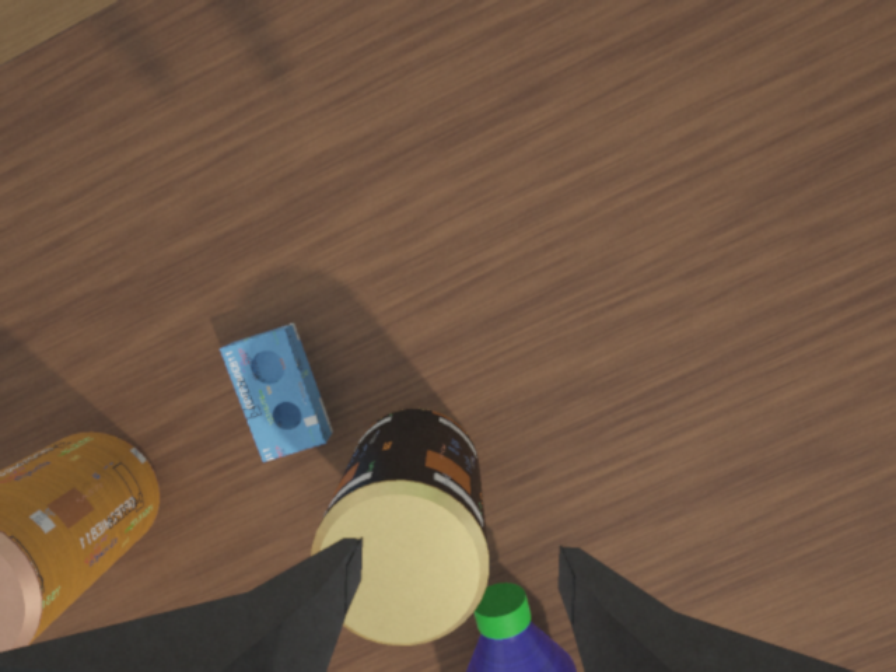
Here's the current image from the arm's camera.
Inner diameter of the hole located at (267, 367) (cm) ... 1.9 cm
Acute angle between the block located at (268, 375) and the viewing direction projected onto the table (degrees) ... 22°
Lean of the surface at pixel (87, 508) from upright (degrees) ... 0°
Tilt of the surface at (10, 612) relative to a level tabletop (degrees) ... 0°
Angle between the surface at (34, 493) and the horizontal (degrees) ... 90°
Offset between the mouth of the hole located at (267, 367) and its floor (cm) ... 0.6 cm
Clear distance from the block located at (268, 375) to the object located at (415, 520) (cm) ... 1.6 cm
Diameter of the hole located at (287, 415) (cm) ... 1.6 cm
